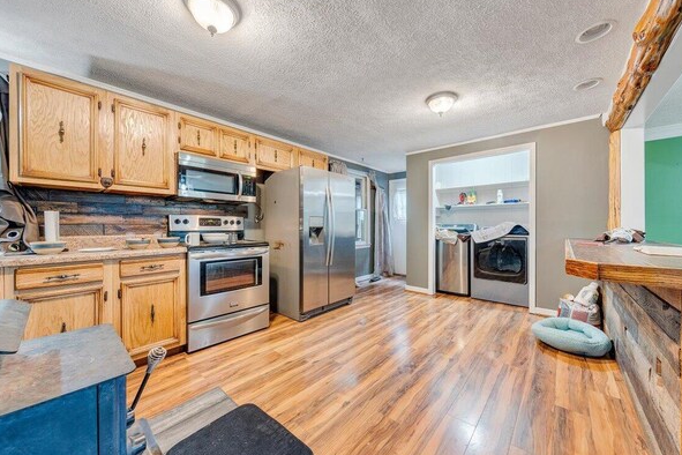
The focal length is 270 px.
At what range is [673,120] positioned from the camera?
127 inches

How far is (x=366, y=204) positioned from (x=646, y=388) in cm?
441

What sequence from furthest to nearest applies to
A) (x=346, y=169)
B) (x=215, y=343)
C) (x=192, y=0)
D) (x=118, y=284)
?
1. (x=346, y=169)
2. (x=215, y=343)
3. (x=118, y=284)
4. (x=192, y=0)

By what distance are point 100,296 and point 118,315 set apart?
0.64 ft

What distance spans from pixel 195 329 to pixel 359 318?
1.76 m

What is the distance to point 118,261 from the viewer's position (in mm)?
2103

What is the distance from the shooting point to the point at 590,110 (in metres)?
2.91

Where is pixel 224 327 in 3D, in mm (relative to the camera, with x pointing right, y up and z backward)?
(-1111, -958, -2648)

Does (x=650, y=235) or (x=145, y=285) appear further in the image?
(x=650, y=235)

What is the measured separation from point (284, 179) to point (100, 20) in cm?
193

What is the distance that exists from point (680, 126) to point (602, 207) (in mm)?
1653

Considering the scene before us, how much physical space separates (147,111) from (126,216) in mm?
970

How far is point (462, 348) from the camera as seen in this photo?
2473mm

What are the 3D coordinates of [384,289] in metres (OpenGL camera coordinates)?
(0.78, -1.09, -4.79)

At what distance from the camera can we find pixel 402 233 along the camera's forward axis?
6121 millimetres

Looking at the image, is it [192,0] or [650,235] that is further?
[650,235]

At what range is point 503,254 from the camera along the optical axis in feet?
12.4

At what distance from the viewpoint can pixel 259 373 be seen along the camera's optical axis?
2.11m

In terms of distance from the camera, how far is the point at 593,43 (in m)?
1.83

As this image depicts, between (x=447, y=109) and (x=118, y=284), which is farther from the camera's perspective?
(x=447, y=109)

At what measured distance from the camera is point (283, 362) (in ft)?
7.46

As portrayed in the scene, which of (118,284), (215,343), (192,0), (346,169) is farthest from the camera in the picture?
(346,169)

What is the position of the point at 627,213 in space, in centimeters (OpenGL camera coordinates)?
(288, 14, -269)
